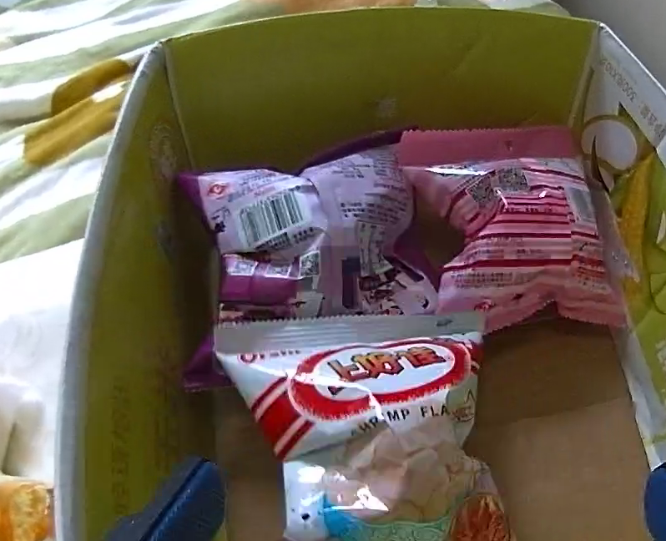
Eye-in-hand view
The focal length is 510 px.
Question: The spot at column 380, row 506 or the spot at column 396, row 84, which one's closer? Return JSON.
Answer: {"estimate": "spot at column 380, row 506"}

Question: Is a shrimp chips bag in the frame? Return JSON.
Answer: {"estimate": true}

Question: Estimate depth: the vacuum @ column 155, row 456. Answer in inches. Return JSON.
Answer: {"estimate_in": null}

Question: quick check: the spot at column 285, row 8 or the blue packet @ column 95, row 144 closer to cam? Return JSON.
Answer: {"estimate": null}

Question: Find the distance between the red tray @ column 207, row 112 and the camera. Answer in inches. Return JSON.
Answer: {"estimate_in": null}

